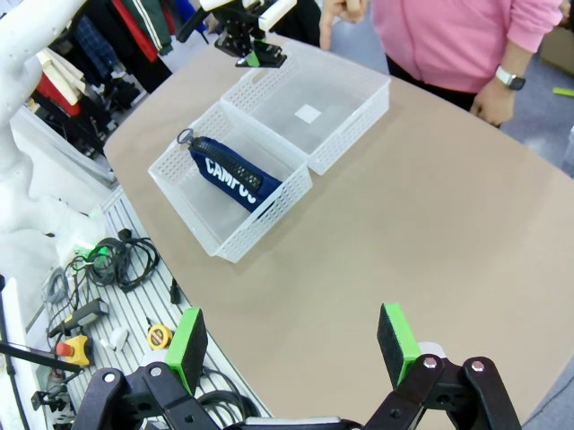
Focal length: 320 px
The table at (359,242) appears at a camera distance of 49.1 cm.
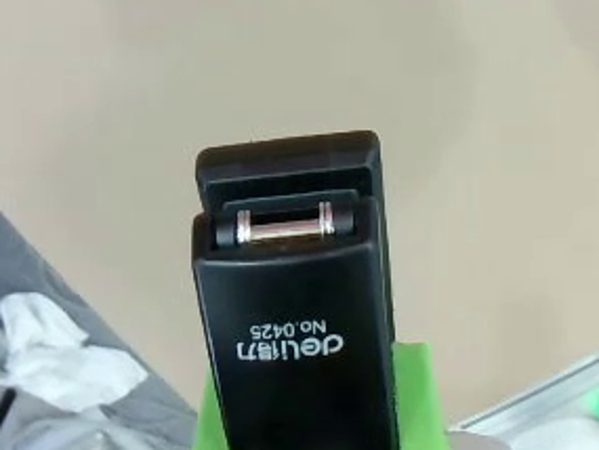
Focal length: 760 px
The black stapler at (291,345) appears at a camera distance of 11.3 cm.
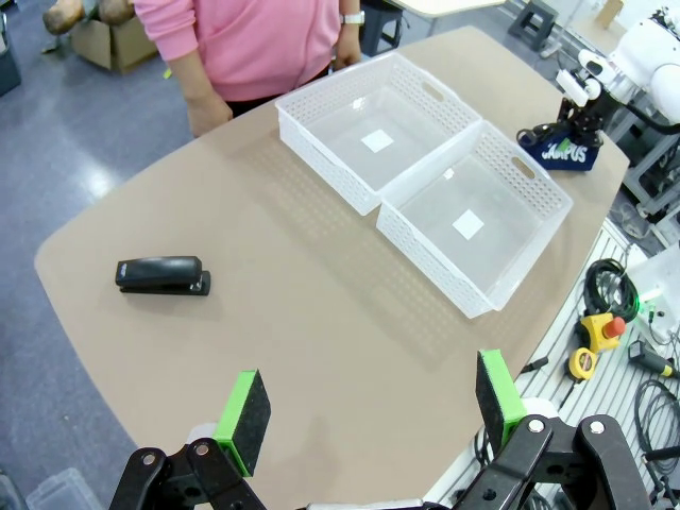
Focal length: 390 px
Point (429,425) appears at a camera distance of 44.6 cm.
